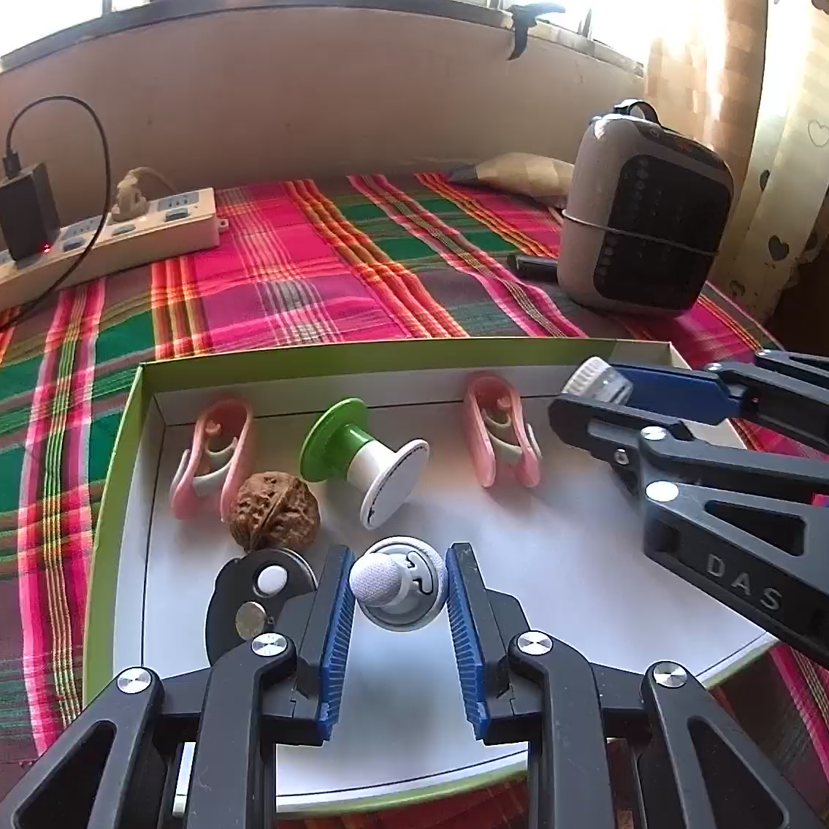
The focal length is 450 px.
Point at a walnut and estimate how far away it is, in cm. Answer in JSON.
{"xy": [274, 512], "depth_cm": 12.8}
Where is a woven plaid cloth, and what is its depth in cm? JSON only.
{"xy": [23, 538], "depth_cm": 13.1}
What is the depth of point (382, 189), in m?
0.388
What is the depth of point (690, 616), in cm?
13.8
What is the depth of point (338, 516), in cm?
15.6
